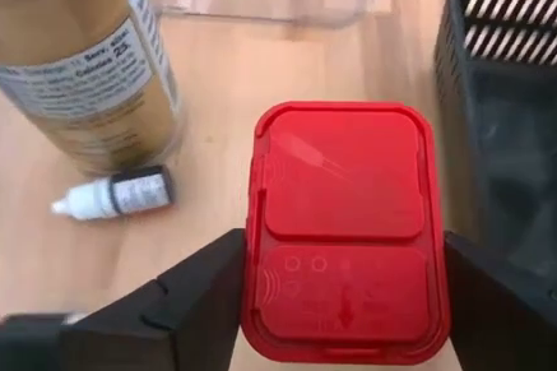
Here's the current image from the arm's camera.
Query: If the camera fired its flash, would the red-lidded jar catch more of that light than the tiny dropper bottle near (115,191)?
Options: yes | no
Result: yes
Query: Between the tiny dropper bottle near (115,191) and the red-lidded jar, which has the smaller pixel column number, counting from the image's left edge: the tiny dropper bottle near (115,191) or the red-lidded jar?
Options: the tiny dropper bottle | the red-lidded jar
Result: the tiny dropper bottle
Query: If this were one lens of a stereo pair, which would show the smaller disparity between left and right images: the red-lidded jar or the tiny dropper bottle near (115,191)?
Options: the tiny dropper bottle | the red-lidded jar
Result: the tiny dropper bottle
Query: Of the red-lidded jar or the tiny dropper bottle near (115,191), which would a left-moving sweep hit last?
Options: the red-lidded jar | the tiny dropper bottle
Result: the tiny dropper bottle
